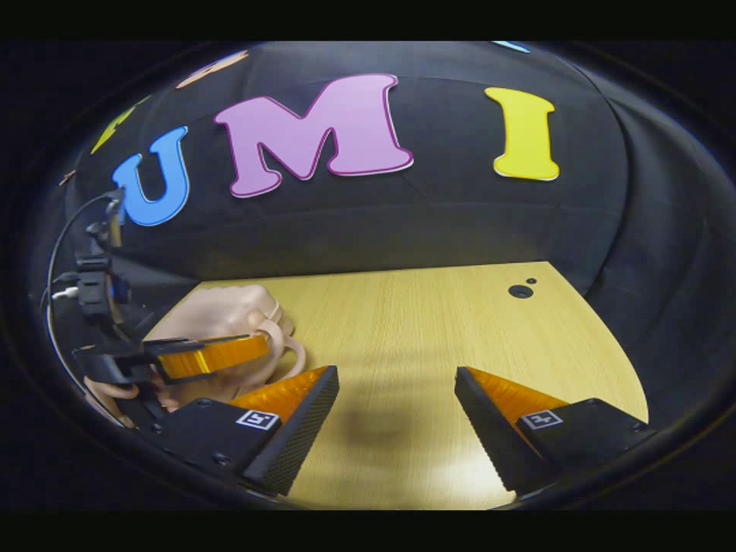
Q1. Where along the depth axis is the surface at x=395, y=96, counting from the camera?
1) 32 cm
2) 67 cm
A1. 1

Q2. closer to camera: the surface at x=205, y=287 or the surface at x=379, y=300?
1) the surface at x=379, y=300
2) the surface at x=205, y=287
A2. 1

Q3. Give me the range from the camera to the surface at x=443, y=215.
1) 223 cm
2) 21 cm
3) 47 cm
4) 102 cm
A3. 3

